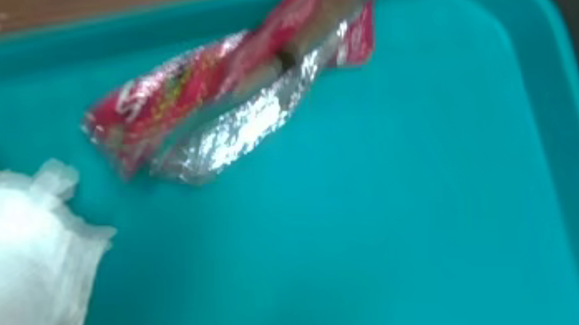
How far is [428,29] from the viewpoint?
0.857ft

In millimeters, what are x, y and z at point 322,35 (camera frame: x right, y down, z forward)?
(12, -49, 215)

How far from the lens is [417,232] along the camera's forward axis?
0.248 meters

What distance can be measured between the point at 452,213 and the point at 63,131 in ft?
0.573

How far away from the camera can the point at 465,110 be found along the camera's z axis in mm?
260

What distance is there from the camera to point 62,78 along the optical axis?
0.224 m

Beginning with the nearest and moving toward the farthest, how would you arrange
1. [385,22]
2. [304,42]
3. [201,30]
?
[304,42]
[201,30]
[385,22]

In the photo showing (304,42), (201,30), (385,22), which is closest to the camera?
(304,42)

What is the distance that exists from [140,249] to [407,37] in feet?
0.504

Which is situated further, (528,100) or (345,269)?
(528,100)

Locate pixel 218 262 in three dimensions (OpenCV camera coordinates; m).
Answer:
(-0.031, 0.043, 0.229)

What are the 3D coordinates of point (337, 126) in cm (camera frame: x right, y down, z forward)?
(2.0, -1.6, 24.7)

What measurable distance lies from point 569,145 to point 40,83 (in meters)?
0.235

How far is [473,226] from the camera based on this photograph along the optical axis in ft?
0.830

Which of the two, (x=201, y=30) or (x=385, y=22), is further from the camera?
(x=385, y=22)

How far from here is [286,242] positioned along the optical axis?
0.236 metres

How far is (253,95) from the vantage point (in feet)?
0.697

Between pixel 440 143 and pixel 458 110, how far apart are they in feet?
0.059

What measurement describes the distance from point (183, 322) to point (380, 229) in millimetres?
95

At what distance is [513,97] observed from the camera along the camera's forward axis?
26.5 cm

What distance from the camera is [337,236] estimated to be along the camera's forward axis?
240mm

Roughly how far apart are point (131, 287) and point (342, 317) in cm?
9.1
